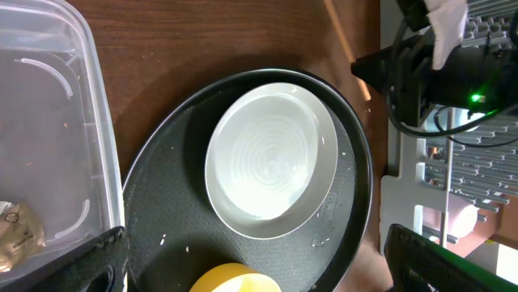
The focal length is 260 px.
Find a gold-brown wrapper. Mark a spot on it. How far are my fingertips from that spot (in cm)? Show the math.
Where the fingertips would meet: at (256, 239), depth ≈ 9.5 cm
Gold-brown wrapper: at (16, 236), depth ≈ 19.7 cm
Forward = object depth - fingertip depth = 19.7 - 9.5 = 10.2 cm
Right of the fingertips ≈ -18.3 cm
Down from the fingertips ≈ 3.5 cm
Total distance = sqrt(forward^2 + right^2 + down^2) = sqrt(10.2^2 + (-18.3)^2 + 3.5^2) = 21.2 cm
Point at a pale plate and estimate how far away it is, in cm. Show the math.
Pixel: (271, 158)
Edge pixels: (271, 83), (271, 238)
Size in pixels = 238 - 83 = 155 px
Actual size ≈ 18.5 cm
Distance = focal length * actual size / size in pixels = 260 * 18.5 / 155 = 31.0 cm
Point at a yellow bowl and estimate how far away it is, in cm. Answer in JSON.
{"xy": [235, 278], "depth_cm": 27.2}
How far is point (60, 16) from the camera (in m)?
0.205
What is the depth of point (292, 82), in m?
0.313
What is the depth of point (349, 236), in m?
0.422
